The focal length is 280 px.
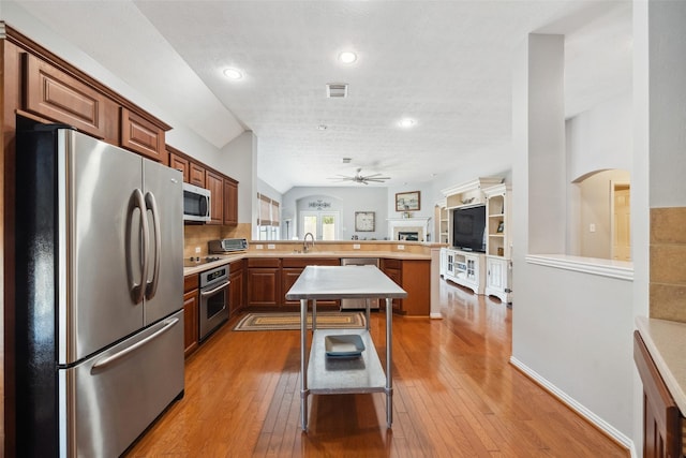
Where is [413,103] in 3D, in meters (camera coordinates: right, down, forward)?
(0.90, -1.60, 3.62)

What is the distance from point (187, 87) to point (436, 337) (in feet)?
13.0

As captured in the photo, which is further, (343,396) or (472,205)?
(472,205)

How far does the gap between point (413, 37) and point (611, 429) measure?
9.98ft

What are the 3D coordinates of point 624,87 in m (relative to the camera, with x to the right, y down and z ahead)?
(3.17, -1.59, 3.20)

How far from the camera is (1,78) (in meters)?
1.12

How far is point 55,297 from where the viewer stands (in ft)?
4.02

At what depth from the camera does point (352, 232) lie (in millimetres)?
10328

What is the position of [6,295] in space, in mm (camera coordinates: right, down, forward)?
(-1398, 276, 1183)

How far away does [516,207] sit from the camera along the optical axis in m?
2.56

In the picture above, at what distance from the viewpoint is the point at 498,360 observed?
2.65m

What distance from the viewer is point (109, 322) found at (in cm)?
141

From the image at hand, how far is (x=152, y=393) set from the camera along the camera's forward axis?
1732mm

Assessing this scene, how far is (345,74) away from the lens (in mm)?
2955

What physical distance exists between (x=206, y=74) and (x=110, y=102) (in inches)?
63.7

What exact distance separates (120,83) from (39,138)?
69.4 inches

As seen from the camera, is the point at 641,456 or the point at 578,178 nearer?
the point at 641,456

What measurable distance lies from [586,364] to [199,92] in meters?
4.32

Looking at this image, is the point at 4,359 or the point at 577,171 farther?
the point at 577,171

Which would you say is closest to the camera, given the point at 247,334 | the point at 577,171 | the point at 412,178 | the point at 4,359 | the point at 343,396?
the point at 4,359

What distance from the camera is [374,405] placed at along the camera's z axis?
197 centimetres

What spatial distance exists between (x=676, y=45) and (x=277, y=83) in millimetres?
3013

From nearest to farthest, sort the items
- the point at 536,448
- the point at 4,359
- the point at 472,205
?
the point at 4,359
the point at 536,448
the point at 472,205
